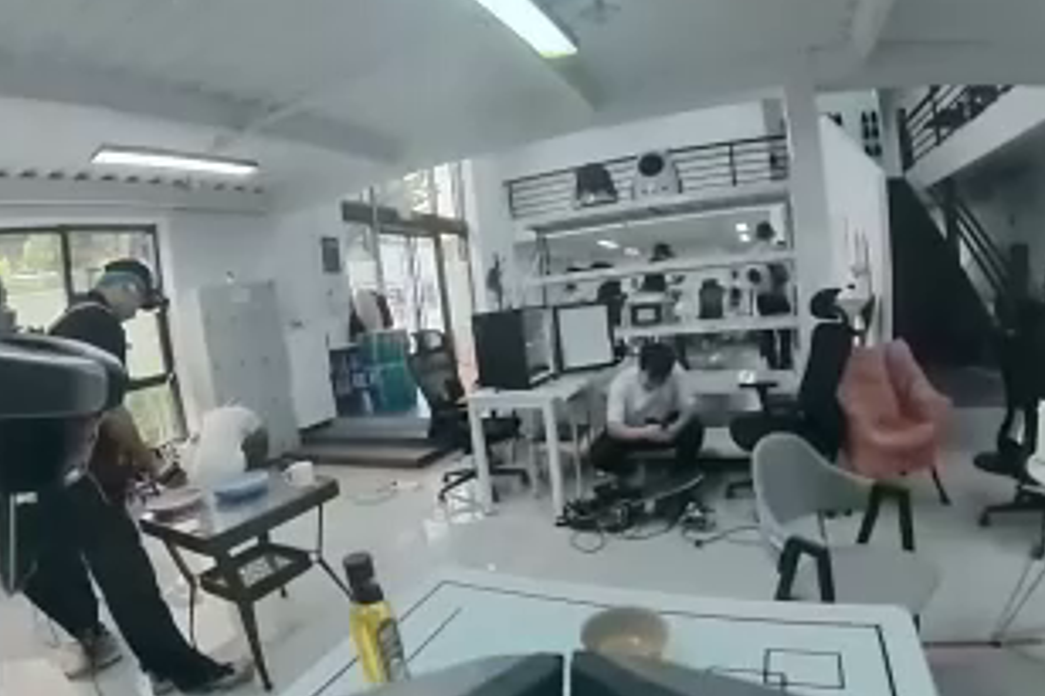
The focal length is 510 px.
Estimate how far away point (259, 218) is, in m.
5.072
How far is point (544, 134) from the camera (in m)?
3.804
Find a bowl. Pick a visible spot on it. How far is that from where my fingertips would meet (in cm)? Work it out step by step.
Where the fingertips would meet: pixel (532, 643), depth ≈ 10.7 cm
Bowl: pixel (629, 629), depth ≈ 66.7 cm
Forward = object depth − fingertip depth = 66.7 − 10.7 = 56.0 cm
Right of the fingertips ≈ 9.7 cm
Down from the fingertips ≈ 25.9 cm
Distance = √(forward² + right² + down²) = √(56.0² + 9.7² + 25.9²) = 62.5 cm
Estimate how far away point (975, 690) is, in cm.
122.6
